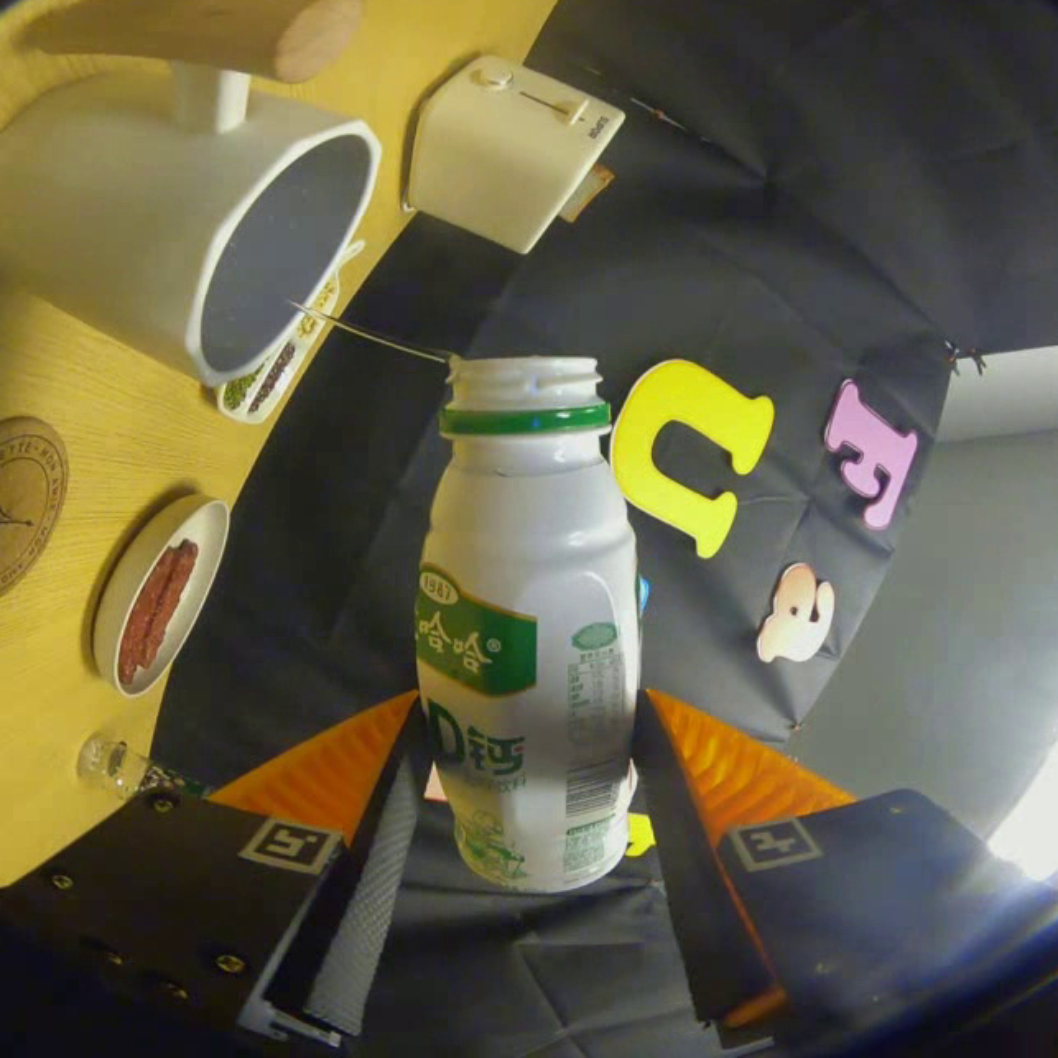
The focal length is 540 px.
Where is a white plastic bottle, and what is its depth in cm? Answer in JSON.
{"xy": [527, 612], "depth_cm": 10.1}
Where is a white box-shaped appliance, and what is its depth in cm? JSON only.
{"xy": [507, 153], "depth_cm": 40.9}
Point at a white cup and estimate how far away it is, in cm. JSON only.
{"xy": [173, 229], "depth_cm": 7.1}
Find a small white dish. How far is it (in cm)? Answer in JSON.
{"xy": [157, 612], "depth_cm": 37.1}
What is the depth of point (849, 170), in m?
0.812
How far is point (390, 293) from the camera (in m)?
0.783
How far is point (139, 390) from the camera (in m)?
0.257
